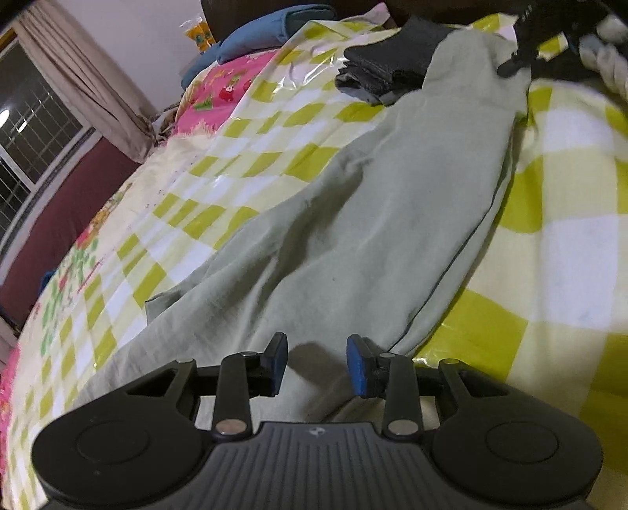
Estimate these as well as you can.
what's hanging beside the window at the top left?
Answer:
a beige curtain
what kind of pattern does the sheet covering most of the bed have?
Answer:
it has a yellow-green and white checkered pattern.
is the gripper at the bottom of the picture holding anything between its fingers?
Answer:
no, nothing gripped between them
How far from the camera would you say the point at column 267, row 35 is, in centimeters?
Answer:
About 55.7 centimeters.
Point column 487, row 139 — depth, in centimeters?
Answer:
About 19.1 centimeters.
